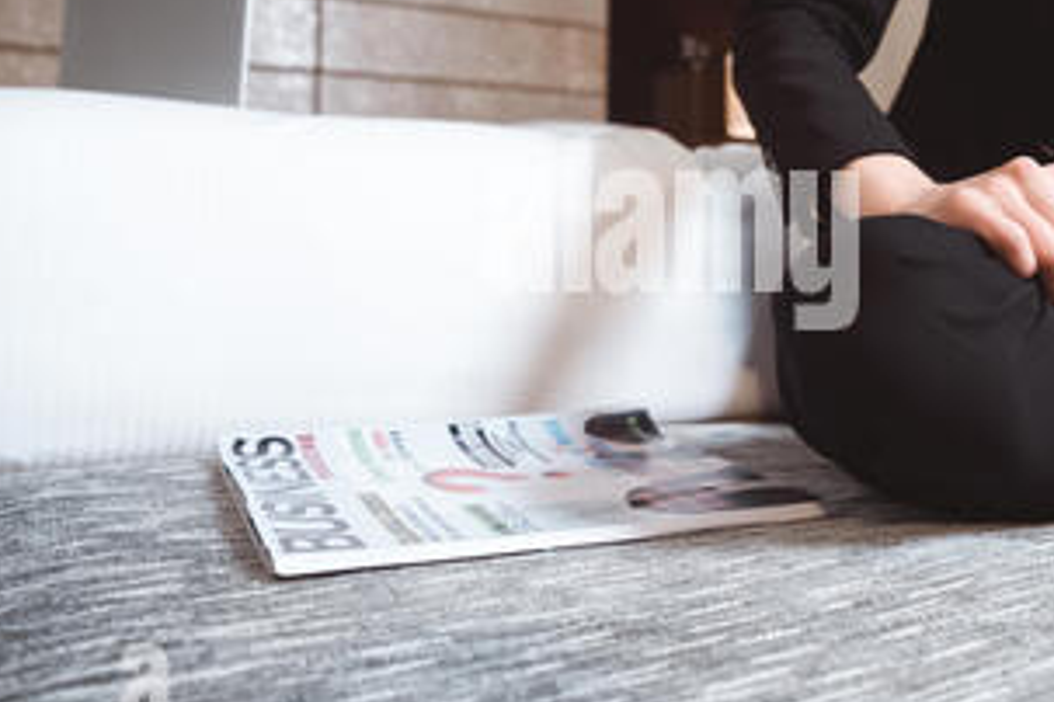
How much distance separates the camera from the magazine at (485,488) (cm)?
It's roughly 50.9 cm from the lens.
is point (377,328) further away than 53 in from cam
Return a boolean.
False
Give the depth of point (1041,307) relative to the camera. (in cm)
47.0 cm from the camera.
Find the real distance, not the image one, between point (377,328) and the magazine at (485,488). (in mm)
About 129 mm.
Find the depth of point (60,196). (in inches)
It's 21.0 in away.
